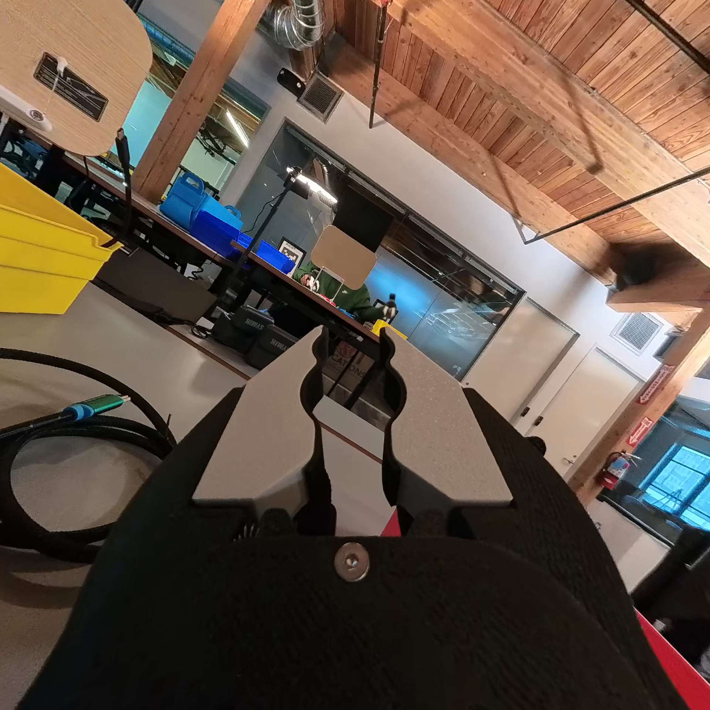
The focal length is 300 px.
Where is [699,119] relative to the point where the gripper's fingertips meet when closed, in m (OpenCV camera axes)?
(2.489, -1.691, 2.001)

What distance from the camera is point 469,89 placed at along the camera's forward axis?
3.02 metres

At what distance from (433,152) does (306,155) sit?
5.163ft

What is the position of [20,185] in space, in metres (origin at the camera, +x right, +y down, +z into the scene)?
(-0.367, -0.187, 0.327)

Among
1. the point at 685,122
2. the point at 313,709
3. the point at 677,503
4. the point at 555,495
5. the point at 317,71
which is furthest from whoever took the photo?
the point at 677,503

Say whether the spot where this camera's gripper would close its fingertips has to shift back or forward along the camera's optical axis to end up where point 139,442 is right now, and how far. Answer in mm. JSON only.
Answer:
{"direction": "forward", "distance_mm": 78}

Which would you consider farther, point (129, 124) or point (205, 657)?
point (129, 124)

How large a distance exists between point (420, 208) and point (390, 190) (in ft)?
1.42

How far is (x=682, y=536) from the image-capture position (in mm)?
1270

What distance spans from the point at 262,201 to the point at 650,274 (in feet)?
15.79

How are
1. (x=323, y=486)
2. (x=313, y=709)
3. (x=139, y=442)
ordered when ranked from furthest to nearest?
1. (x=323, y=486)
2. (x=139, y=442)
3. (x=313, y=709)

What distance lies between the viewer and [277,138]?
367.0cm

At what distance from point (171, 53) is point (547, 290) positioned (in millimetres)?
5568

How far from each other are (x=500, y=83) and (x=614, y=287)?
9.586ft

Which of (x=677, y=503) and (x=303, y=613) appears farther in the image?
(x=677, y=503)

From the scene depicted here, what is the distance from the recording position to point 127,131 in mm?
3703

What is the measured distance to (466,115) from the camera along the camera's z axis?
10.905 ft

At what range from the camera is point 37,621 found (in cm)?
12.5

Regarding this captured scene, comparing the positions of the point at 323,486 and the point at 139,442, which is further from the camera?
the point at 323,486

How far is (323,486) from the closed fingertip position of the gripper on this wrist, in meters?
0.24

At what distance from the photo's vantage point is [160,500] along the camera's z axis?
0.208ft

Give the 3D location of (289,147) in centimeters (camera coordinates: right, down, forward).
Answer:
(-81.6, -259.3, 372.6)

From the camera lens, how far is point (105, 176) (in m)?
1.81

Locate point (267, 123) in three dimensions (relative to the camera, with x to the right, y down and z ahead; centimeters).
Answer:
(-105.1, -279.1, 359.5)

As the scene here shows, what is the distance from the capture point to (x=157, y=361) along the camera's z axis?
0.37m

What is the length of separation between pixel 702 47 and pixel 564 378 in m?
3.25

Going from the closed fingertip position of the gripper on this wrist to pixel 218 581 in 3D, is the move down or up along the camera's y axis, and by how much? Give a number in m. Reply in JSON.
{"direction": "down", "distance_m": 0.050}
